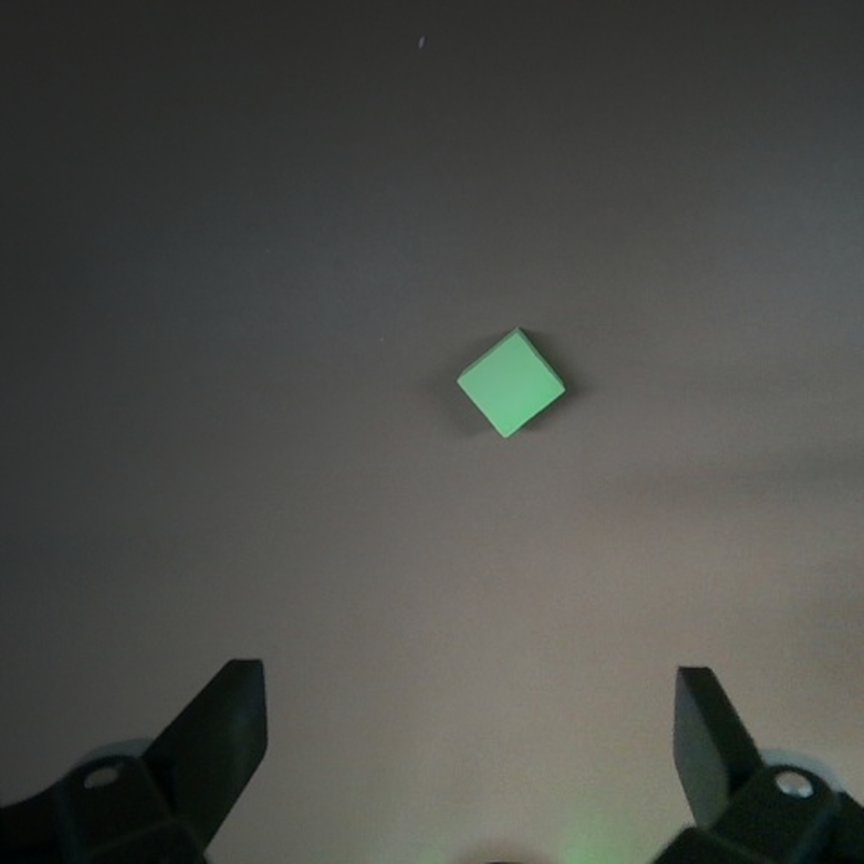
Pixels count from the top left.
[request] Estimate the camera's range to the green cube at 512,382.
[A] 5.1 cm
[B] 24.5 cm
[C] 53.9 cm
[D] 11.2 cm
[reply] [C] 53.9 cm
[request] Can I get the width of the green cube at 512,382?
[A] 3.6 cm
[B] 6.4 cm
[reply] [B] 6.4 cm
